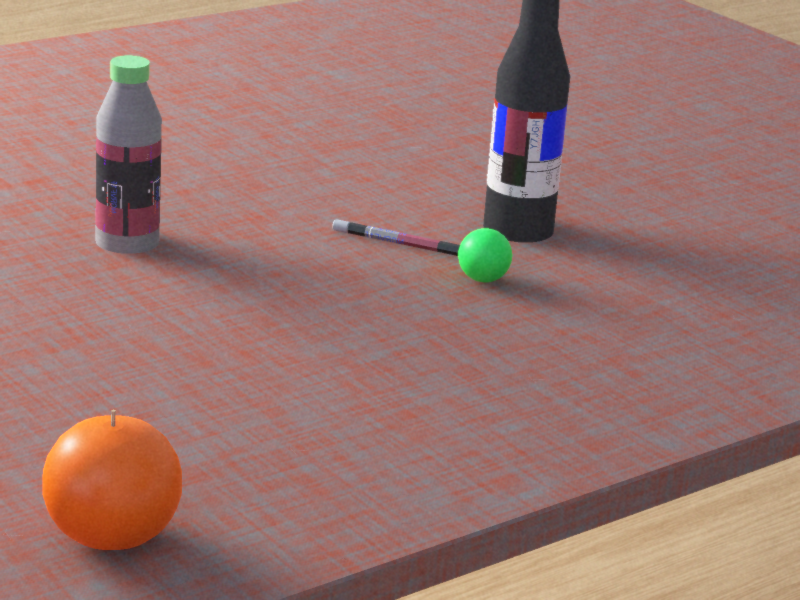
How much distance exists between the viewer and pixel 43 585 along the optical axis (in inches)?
48.08

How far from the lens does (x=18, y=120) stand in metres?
1.919

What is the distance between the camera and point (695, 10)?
239.3cm

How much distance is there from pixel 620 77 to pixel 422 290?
60.0 centimetres

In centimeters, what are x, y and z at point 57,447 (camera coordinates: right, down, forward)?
(-20.4, 8.8, 124.1)

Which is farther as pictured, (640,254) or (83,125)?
(83,125)

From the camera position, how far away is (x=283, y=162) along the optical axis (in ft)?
6.128

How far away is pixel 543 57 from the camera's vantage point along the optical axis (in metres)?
1.679

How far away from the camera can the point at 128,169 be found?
5.355 ft

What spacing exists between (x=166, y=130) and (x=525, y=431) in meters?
0.623

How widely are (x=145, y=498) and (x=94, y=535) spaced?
1.49 inches

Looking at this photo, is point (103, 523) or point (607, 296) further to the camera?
point (607, 296)

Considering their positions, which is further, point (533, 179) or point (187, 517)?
point (533, 179)

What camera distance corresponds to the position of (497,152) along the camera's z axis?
1719 millimetres

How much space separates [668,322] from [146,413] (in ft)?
1.413

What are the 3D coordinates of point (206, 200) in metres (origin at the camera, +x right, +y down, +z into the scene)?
(-0.165, -0.085, 1.775)

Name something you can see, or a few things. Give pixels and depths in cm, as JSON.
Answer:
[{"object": "bottle", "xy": [128, 161], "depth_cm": 162.9}, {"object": "pencil", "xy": [396, 237], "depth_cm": 171.3}]

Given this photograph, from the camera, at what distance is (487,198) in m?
1.746
